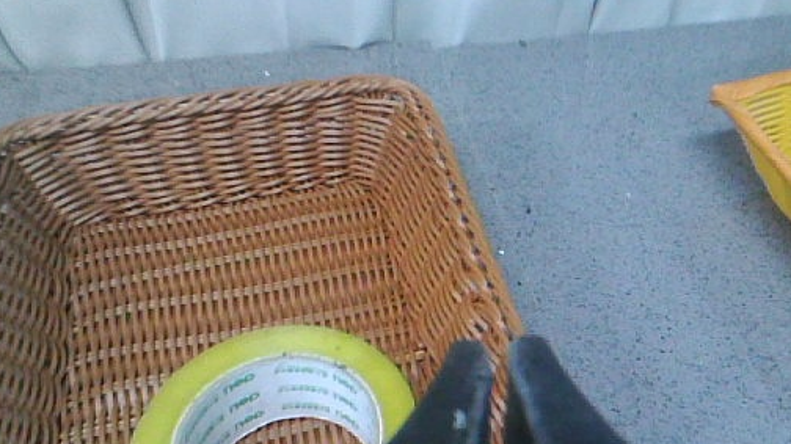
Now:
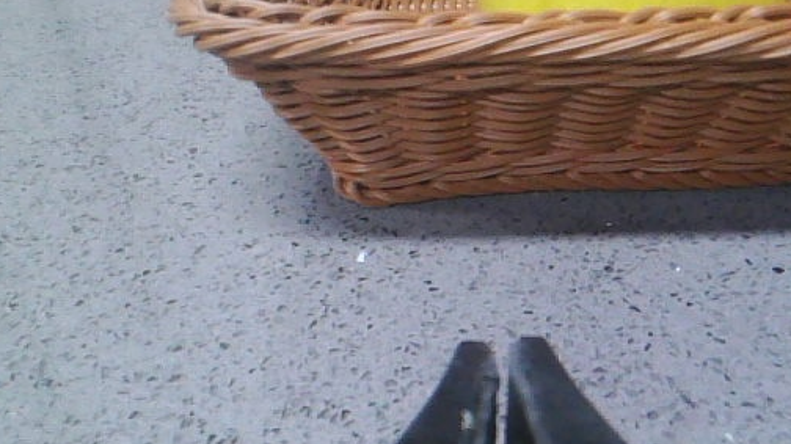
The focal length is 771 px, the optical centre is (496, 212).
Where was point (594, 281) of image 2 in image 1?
out of view
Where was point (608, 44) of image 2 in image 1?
out of view
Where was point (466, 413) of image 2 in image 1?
on the gripper
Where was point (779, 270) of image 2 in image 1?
out of view
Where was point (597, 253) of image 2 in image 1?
out of view
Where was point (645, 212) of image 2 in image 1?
out of view
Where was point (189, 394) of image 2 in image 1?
out of view
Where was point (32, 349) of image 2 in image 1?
out of view
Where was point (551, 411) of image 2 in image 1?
on the gripper
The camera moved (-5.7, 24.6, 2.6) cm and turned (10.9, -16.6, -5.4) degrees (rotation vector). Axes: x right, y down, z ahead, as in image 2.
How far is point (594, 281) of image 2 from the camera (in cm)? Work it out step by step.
Same point in image 1: out of view, so can't triangulate
Estimated depth ≈ 20.9 cm
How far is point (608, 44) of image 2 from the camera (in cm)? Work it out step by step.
Same point in image 1: out of view, so can't triangulate
Estimated depth ≈ 17.6 cm
